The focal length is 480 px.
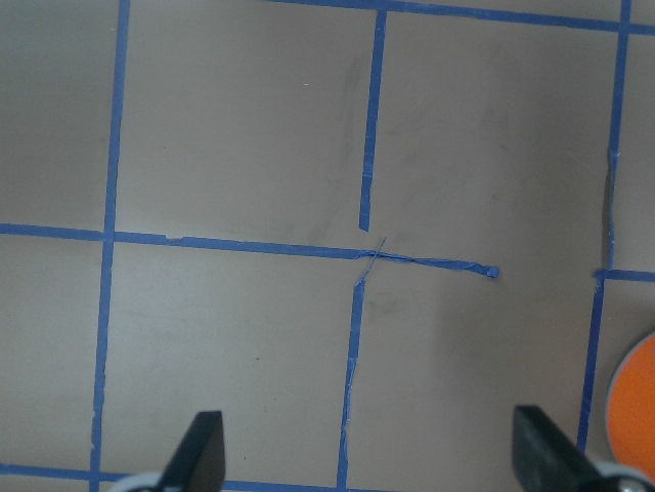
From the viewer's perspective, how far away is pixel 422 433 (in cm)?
46.9

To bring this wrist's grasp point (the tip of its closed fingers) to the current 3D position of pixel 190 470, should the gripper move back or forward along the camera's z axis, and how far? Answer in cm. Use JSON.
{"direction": "back", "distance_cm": 4.8}

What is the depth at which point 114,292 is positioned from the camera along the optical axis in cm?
45.6

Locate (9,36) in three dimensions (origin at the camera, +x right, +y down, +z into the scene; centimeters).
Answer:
(-29.9, -19.8, 44.2)

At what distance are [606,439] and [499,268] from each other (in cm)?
20.5

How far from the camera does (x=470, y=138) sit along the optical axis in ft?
1.489

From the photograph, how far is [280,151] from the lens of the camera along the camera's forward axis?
17.79 inches

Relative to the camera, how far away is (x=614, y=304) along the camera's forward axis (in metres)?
0.465

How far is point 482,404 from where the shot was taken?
469 mm

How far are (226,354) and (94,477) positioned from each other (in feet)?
0.590

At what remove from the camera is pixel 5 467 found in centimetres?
46.5

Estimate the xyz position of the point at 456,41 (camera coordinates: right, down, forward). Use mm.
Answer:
(121, -195, 449)

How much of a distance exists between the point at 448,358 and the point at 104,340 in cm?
33.4

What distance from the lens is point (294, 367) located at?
1.520 ft

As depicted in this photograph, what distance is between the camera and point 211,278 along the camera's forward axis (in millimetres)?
457

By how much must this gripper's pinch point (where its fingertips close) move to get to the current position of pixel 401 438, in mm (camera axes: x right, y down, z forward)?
(60, 130, 309)

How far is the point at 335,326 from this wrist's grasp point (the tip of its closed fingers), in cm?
30.2

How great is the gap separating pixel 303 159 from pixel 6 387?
364 millimetres

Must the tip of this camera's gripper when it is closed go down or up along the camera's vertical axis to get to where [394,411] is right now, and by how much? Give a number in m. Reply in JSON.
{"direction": "down", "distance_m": 0.103}

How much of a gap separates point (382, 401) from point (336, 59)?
1.087ft

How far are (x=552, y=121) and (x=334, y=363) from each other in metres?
0.313

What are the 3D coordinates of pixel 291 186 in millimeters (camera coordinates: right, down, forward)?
(-36, -59, 454)
